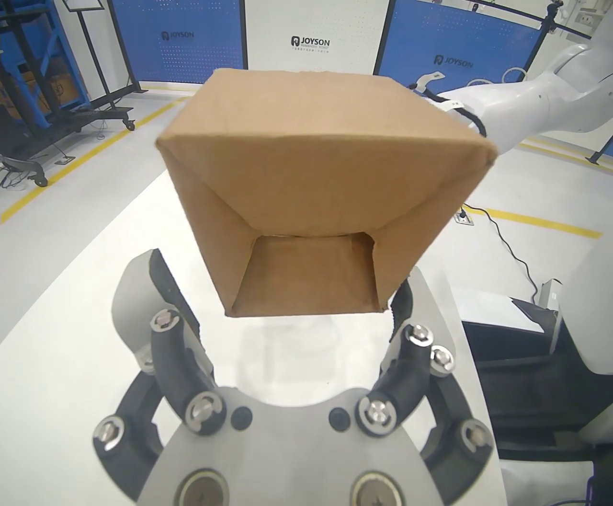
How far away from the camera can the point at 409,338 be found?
0.081 m

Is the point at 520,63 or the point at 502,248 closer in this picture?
the point at 502,248

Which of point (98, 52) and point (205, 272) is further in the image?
point (98, 52)

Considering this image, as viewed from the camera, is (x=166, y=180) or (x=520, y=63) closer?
(x=166, y=180)

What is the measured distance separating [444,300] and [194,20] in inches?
137.57

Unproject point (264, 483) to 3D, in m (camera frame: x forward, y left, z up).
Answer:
(0.047, 0.006, -0.049)

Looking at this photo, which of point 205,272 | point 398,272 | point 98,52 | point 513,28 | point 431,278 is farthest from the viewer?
point 98,52

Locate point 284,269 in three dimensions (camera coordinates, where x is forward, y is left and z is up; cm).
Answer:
(9.7, 0.3, -0.5)

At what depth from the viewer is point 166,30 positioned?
2365mm

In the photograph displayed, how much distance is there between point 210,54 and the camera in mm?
2508

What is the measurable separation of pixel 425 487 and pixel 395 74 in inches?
128.71

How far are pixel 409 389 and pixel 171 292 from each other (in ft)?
0.309

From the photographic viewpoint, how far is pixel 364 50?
226.0cm

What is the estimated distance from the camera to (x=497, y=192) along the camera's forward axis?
1.728 m

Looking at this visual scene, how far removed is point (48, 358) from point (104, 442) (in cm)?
30.1

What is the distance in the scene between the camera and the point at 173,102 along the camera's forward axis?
2.638m

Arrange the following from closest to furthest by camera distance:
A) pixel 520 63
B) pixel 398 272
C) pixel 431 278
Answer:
pixel 398 272
pixel 431 278
pixel 520 63

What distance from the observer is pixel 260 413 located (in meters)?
0.058

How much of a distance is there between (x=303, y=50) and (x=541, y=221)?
8.925ft

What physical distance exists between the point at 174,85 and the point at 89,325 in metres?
3.670

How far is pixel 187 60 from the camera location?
2.580 m

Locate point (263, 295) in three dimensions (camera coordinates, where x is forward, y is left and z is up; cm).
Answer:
(10.1, 1.3, -1.7)

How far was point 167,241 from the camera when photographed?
14.96 inches
